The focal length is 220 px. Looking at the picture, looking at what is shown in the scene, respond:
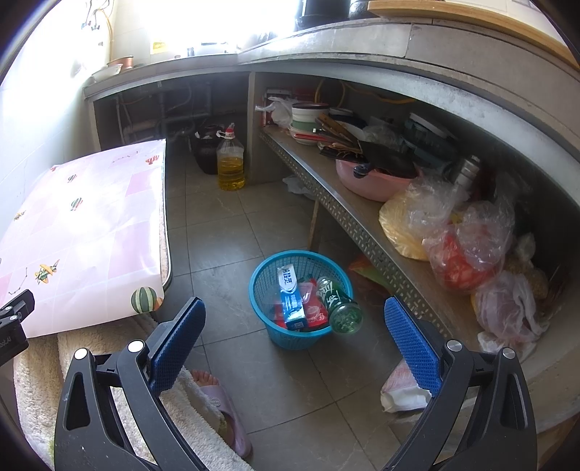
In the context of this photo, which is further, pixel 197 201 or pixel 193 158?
pixel 193 158

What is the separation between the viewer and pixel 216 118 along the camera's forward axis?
135.8cm

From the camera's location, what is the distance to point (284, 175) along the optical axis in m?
1.304

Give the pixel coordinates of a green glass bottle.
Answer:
(339,304)

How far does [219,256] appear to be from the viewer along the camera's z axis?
2.620ft

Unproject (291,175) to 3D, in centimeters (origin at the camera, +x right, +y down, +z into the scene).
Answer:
(-3.2, -37.5, 130.9)

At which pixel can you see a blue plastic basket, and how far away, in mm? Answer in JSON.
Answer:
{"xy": [265, 286], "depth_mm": 548}

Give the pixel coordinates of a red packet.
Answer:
(315, 312)

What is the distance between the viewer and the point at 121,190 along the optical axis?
26.1cm

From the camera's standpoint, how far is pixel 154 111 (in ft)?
3.938

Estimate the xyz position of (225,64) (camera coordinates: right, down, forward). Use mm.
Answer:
(-403, -974, 927)

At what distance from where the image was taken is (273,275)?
1.887ft

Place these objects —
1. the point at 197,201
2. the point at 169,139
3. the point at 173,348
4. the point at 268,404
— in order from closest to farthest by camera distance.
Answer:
the point at 173,348 → the point at 268,404 → the point at 197,201 → the point at 169,139

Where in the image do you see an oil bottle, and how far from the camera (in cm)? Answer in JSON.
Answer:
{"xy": [231, 163], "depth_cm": 113.8}

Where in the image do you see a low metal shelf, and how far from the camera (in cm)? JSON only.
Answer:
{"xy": [363, 225], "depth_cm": 34.8}

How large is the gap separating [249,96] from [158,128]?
848mm

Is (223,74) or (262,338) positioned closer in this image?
(262,338)

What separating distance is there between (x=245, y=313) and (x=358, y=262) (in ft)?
1.296

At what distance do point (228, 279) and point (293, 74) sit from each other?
3.323 feet

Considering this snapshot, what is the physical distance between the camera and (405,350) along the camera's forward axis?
80 millimetres

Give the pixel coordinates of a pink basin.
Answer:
[373, 181]

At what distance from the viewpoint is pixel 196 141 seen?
118.8 cm

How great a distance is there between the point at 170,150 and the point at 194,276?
1.250 metres
